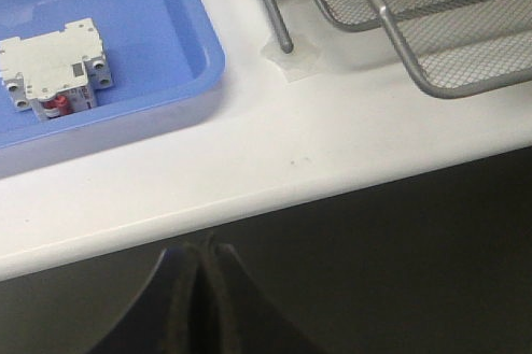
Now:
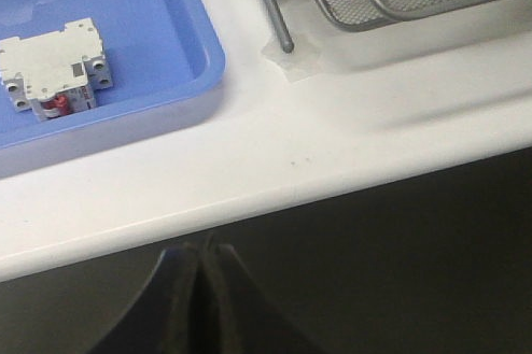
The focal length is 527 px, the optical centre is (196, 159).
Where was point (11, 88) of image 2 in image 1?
[11, 88]
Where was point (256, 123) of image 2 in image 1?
[256, 122]
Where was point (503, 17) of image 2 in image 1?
[502, 17]
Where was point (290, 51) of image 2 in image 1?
[289, 51]
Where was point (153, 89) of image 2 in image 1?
[153, 89]
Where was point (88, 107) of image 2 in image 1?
[89, 106]
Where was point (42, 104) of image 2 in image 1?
[42, 104]
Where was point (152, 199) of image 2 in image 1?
[152, 199]
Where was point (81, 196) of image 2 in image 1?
[81, 195]
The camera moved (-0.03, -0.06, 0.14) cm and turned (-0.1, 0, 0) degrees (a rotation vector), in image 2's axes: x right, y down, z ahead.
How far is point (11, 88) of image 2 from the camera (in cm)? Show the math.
Same point in image 1: (11, 88)
Lens distortion: small
Corrected for the turn = (11, 88) rotated by (0.1, 0, 0) degrees = (11, 87)
Shift in y = 87 - 88 = -1 px, too small to triangulate
Estimated depth ≈ 38.0 cm
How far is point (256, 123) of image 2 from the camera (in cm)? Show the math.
Same point in image 1: (256, 122)
Lens distortion: small
Corrected for the turn = (256, 122) rotated by (0.1, 0, 0) degrees = (256, 121)
Shift in y = 121 - 123 = -2 px, too small to triangulate
Estimated depth ≈ 38.6 cm
